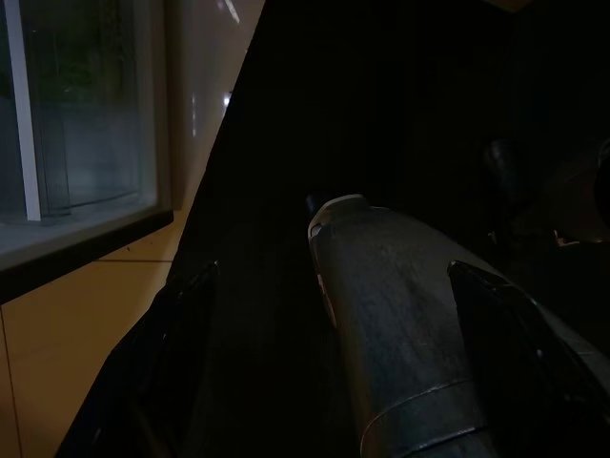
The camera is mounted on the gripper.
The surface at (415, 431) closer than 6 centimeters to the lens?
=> No
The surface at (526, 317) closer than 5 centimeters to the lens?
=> No
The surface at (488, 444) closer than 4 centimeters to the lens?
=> No
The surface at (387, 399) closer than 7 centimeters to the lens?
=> No
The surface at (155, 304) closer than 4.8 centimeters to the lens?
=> No
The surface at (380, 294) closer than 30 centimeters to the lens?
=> Yes
